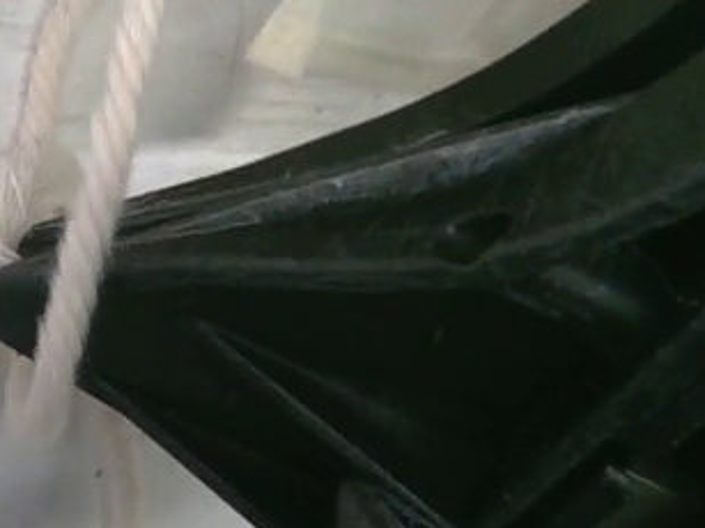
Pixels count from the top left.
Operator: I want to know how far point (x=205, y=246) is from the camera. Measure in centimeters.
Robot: Maybe 13.5 cm.
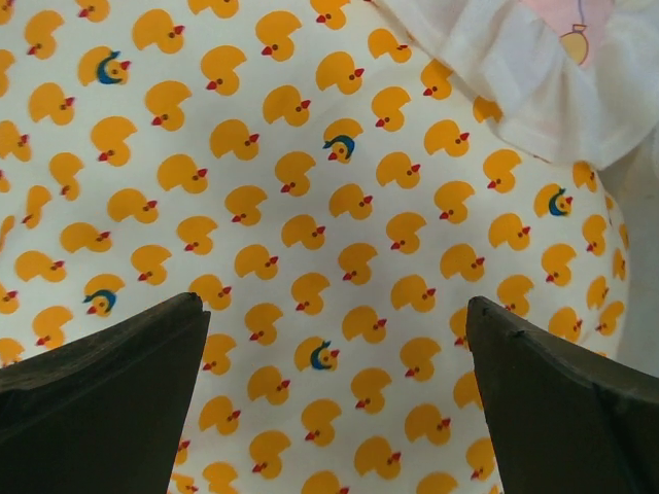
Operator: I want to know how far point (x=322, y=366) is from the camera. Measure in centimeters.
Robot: Maybe 17.2 cm.
